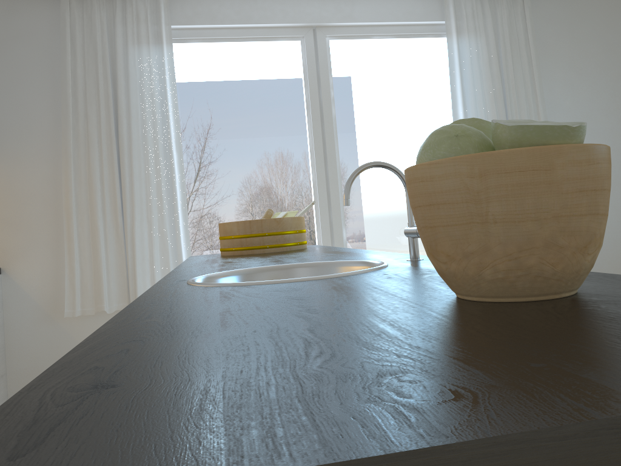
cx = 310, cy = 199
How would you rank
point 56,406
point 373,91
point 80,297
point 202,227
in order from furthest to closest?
point 373,91 > point 202,227 > point 80,297 > point 56,406

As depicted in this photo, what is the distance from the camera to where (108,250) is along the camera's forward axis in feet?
11.0

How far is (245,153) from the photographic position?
373cm

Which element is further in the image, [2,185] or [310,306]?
[2,185]

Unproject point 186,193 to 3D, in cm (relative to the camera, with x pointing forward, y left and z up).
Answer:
(364, 84, 4)

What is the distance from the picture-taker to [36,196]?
11.1 feet

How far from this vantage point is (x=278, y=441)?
0.22 m

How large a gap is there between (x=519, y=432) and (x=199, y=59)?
3759 mm

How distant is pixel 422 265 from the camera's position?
99 centimetres

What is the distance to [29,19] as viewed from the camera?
3.45 meters

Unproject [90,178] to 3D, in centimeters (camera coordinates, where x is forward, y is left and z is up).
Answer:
(338, 139, 13)

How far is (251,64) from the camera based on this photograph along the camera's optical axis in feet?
12.4

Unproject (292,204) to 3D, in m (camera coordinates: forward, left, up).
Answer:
(3.76, 0.13, -0.04)

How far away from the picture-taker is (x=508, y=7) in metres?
3.98

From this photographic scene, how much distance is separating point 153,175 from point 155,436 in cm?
333

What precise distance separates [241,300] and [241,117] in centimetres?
314

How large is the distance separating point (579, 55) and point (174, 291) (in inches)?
164

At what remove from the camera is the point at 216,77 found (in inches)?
147

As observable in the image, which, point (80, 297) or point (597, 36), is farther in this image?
point (597, 36)

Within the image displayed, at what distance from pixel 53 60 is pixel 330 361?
3.67 metres

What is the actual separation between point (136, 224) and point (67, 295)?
0.60 metres

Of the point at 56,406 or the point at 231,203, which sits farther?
the point at 231,203

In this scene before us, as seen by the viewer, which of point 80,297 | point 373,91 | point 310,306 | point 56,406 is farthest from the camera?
point 373,91
